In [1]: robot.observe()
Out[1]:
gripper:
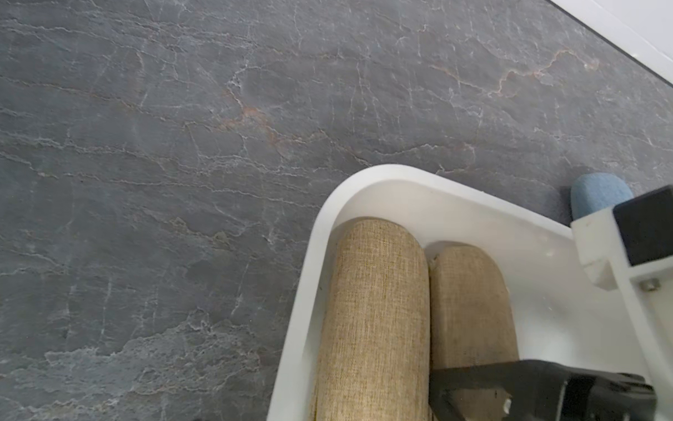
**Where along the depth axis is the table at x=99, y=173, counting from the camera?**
0.216m

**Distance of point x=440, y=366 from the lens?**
0.190m

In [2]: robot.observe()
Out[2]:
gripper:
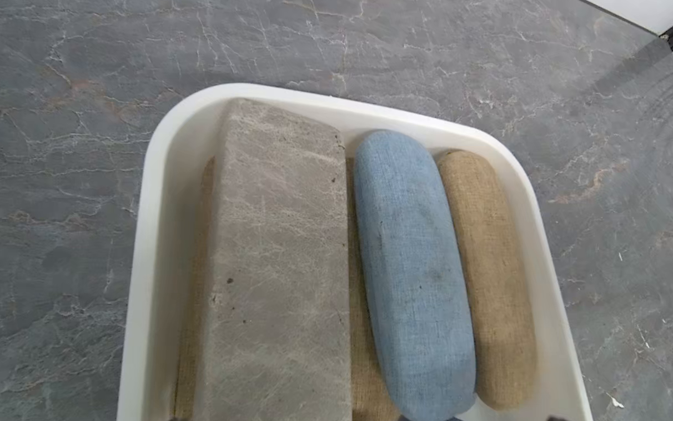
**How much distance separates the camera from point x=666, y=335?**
0.369m

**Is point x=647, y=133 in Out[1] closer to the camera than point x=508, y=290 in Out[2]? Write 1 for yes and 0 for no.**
0

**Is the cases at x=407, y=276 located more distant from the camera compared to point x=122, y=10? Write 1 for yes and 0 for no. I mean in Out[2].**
0

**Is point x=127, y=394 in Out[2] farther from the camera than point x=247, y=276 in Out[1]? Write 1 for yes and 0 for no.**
0

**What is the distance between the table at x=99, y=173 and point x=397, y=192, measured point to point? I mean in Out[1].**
0.162m

